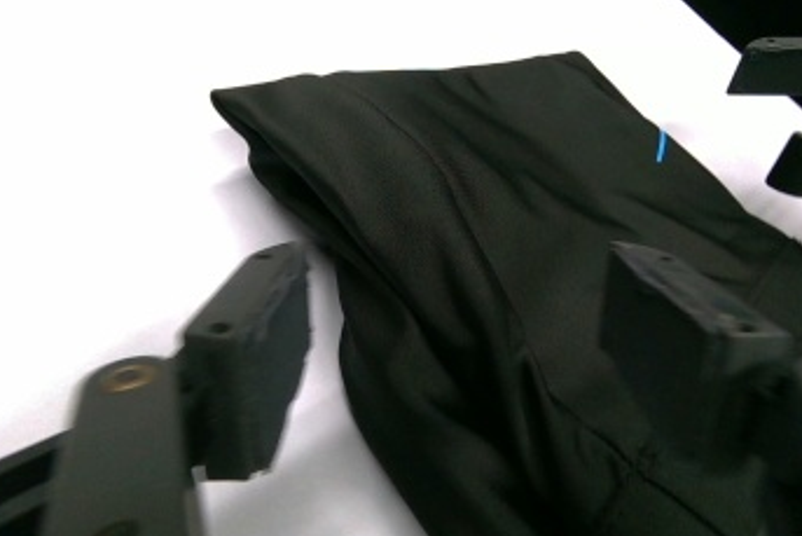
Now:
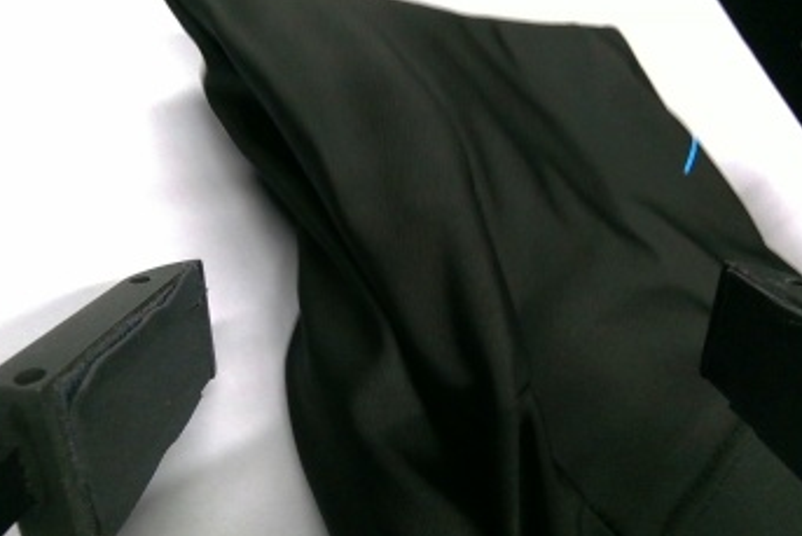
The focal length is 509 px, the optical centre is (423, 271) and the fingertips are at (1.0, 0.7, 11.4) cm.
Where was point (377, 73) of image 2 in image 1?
[372, 132]
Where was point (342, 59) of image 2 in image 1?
[346, 126]
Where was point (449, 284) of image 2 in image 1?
[445, 271]
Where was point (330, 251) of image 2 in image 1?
[357, 264]
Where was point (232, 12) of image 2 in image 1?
[264, 109]
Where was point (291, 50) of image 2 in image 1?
[308, 127]
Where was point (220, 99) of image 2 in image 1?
[263, 171]
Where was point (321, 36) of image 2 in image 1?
[328, 113]
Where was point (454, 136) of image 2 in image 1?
[437, 166]
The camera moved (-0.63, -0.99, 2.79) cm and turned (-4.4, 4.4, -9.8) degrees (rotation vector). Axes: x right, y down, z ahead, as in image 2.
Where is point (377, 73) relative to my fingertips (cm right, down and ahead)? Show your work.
In image 1: (372, 132)
Lens distortion: small
Without the rotation = (372, 132) rotated by (4.4, -4.4, 9.8) degrees = (359, 77)
Parallax in x = 359 - 377 = -18 px
Pixels from centre = 359 - 423 = -64 px
Depth = (focal length * move right - pixels from centre * move ahead) / parallax = (509 * (-0.63) - (-64) * 2.79) / (-18) = (-320.67 - (-178.56)) / (-18) = -142.11 / (-18) = 7.9 cm
Right of the camera = (x - centre x) * depth / focal length = (377 - 423) * 7.9 / 509 = -0.7 cm
Down from the camera = (y - centre y) * depth / focal length = (73 - 271) * 7.9 / 509 = -3.1 cm
From the fingertips = (right, down, depth) - fingertips = (-0.7, -3.1, 7.9) - (1.0, 0.7, 11.4) = (-1.7, -3.8, -3.5) cm
Would closing now pinch that exact spot? no
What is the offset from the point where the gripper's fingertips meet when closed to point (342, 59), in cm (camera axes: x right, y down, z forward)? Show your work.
In image 1: (346, 126)
Lens distortion: small
Without the rotation = (346, 126) rotated by (4.4, -4.4, 9.8) degrees = (333, 66)
Parallax in x = 333 - 342 = -9 px, too small to triangulate
Estimated depth ~ 8.5 cm
Right of the camera = (x - centre x) * depth / focal length = (342 - 423) * 8.5 / 509 = -1.4 cm
Down from the camera = (y - centre y) * depth / focal length = (59 - 271) * 8.5 / 509 = -3.5 cm
From the fingertips = (right, down, depth) - fingertips = (-1.4, -3.5, 8.5) - (1.0, 0.7, 11.4) = (-2.4, -4.2, -2.9) cm
Would closing now pinch that exact spot? no
